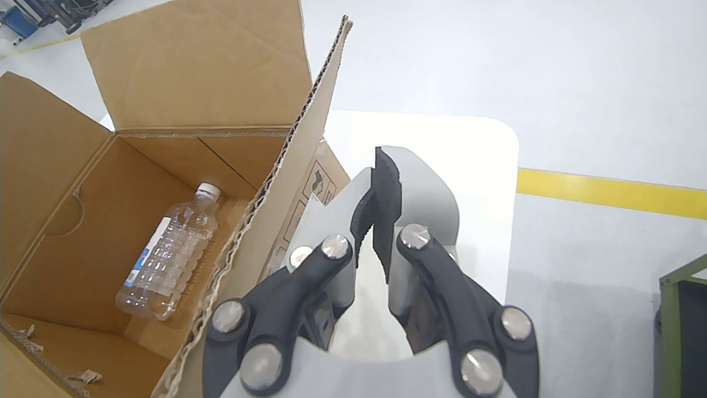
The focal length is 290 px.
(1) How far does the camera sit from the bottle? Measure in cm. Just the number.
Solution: 35.1
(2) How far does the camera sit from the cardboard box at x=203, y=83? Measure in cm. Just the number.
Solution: 28.1
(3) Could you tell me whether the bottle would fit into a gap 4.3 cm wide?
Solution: No
